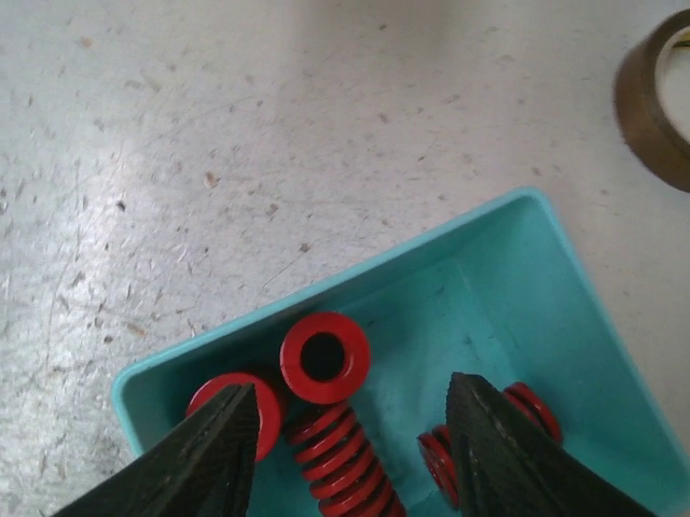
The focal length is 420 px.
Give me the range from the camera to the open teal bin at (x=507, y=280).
Roughly 0.165 m.
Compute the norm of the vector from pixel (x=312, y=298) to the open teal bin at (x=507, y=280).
That's roughly 0.083 m.
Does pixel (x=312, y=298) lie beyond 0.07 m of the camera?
yep
